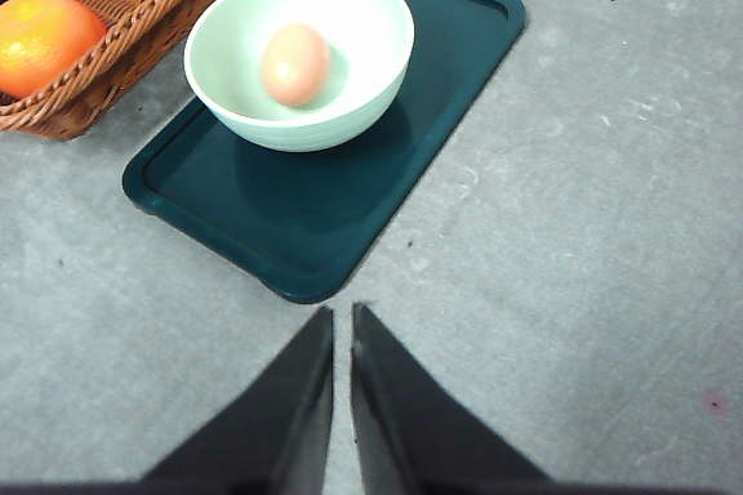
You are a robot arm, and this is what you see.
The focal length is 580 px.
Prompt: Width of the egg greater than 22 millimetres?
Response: Yep.

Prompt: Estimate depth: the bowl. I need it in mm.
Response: It's about 378 millimetres away.

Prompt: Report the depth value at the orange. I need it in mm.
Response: I'd say 362 millimetres.

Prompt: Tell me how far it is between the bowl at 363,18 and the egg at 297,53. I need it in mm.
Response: 50 millimetres or so.

